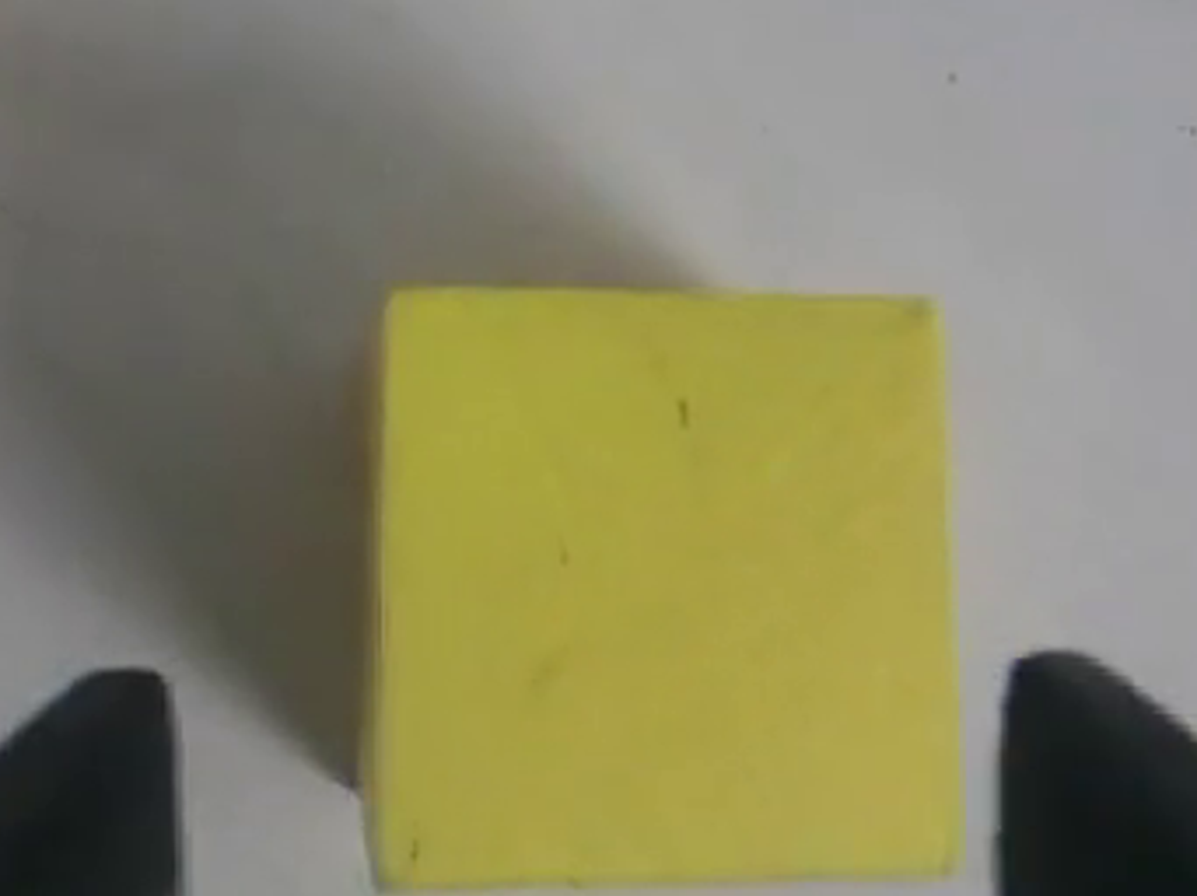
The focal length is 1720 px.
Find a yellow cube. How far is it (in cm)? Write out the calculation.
Pixel: (663, 656)
Endpoints: (663, 295), (663, 880)
Apparent span = 880 - 295 = 585 px
Physical span: about 5.8 cm
Depth = focal length * physical span / apparent span = 1720 * 5.8 / 585 = 17.1 cm
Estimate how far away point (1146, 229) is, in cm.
25.3
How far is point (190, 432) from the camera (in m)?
0.229
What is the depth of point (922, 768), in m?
0.176
